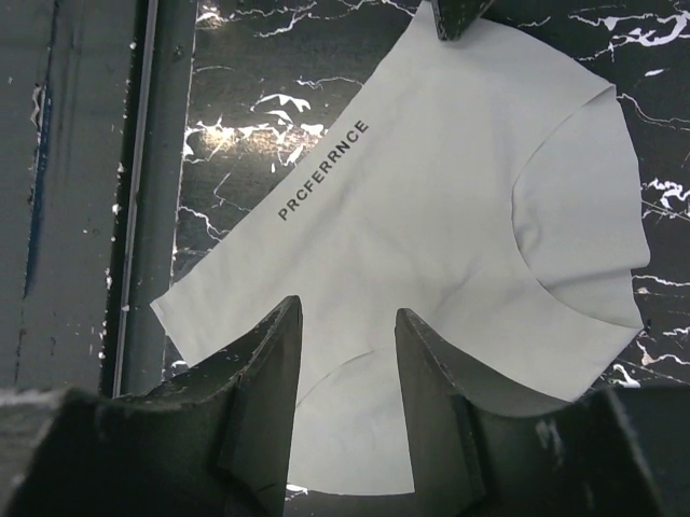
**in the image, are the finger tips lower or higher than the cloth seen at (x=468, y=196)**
Lower.

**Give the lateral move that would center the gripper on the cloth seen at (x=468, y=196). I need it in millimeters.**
Right by 74 mm.

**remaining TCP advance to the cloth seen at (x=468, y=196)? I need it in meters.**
Approx. 0.114 m.

